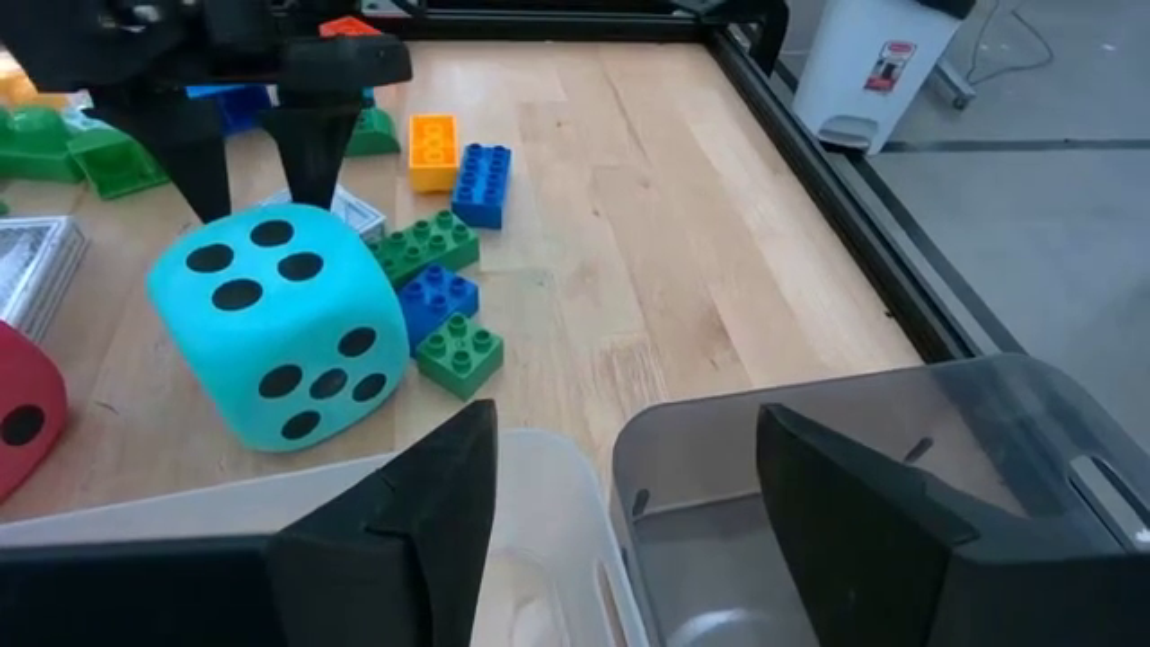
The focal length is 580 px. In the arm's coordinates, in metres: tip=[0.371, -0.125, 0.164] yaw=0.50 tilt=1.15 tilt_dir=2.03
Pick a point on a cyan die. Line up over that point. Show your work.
Cyan die: pixel (270, 286)
Going straight down, the gripper lands: below the picture
Gap right in the picture ≈ -0.121 m
Gap up in the picture ≈ 0.100 m
Picture right, in the arm's axes = (cos(yaw), sin(yaw)) = (cos(0.50), sin(0.50)) = (0.878, 0.479)
Picture up, in the arm's axes = (-sin(yaw), cos(yaw)) = (-0.479, 0.878)
Move = gap right × picture right + gap up × picture up = -0.121 × (0.878, 0.479) + 0.100 × (-0.479, 0.878) = (-0.154, 0.030) m
Goal = tip + move = (0.371, -0.125) + (-0.154, 0.030) = (0.217, -0.095) m
Distance to move = √((-0.154)² + 0.030²) = 0.157 m
Lined up before moving (within 0.02 m)? 0.157 ≥ 0.02, so no
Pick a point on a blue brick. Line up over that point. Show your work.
Blue brick: pixel (480, 182)
Going straight down, the gripper lands: below the picture
Gap right in the picture ≈ -0.063 m
Gap up in the picture ≈ 0.267 m
Picture right, in the arm's axes = (cos(yaw), sin(yaw)) = (cos(0.50), sin(0.50)) = (0.878, 0.479)
Picture up, in the arm's axes = (-sin(yaw), cos(yaw)) = (-0.479, 0.878)
Move = gap right × picture right + gap up × picture up = -0.063 × (0.878, 0.479) + 0.267 × (-0.479, 0.878) = (-0.183, 0.204) m
Goal = tip + move = (0.371, -0.125) + (-0.183, 0.204) = (0.188, 0.079) m
Distance to move = √((-0.183)² + 0.204²) = 0.274 m
Lined up before moving (within 0.02 m)? 0.274 ≥ 0.02, so no
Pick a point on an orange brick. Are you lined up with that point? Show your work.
Orange brick: pixel (433, 142)
Going straight down, the gripper lands: below the picture
Gap right in the picture ≈ -0.100 m
Gap up in the picture ≈ 0.307 m
Picture right, in the arm's axes = (cos(yaw), sin(yaw)) = (cos(0.50), sin(0.50)) = (0.878, 0.479)
Picture up, in the arm's axes = (-sin(yaw), cos(yaw)) = (-0.479, 0.878)
Move = gap right × picture right + gap up × picture up = -0.100 × (0.878, 0.479) + 0.307 × (-0.479, 0.878) = (-0.235, 0.222) m
Goal = tip + move = (0.371, -0.125) + (-0.235, 0.222) = (0.136, 0.097) m
Distance to move = √((-0.235)² + 0.222²) = 0.323 m
Lined up (within 0.02 m)? 0.323 ≥ 0.02, so no
